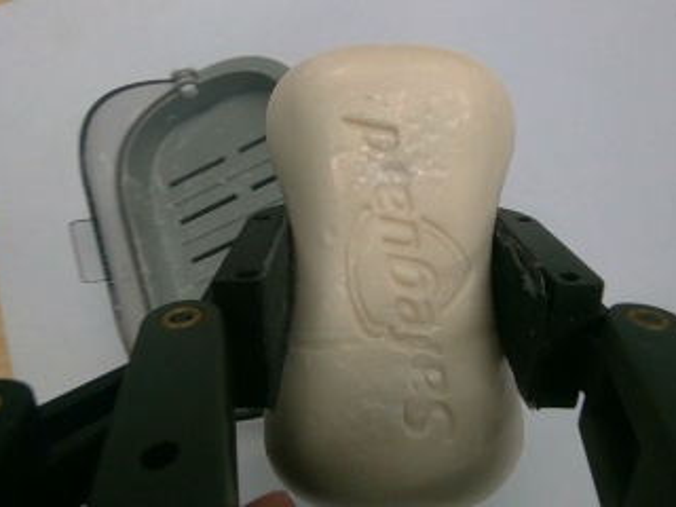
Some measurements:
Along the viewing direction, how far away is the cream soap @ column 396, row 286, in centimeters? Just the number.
8.2
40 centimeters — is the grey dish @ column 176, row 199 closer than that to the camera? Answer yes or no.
Yes
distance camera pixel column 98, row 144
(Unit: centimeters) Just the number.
17.0
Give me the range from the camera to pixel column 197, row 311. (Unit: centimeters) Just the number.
7.6
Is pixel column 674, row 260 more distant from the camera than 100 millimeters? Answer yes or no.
Yes
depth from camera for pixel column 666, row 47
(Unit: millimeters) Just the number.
224
